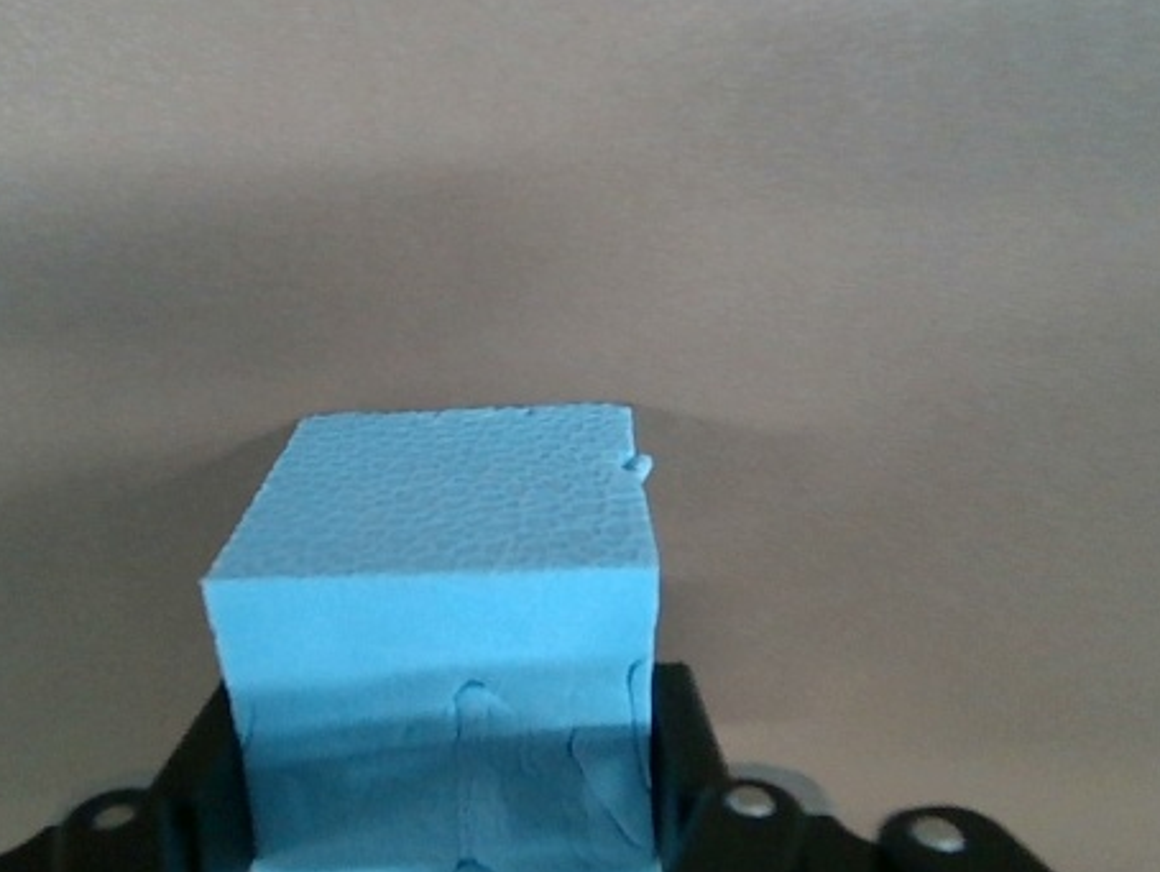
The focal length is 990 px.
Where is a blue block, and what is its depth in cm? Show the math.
Location: (430, 589)
Edges: (225, 683), (649, 673)
Size in the image = sqrt((649 - 225)^2 + (683 - 673)^2) = 424 px
True size: about 5.4 cm
Distance = focal length * true size / size in the image = 990 * 5.4 / 424 = 12.6 cm
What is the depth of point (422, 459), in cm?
15.1
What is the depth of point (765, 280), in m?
0.163
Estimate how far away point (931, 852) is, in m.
0.102
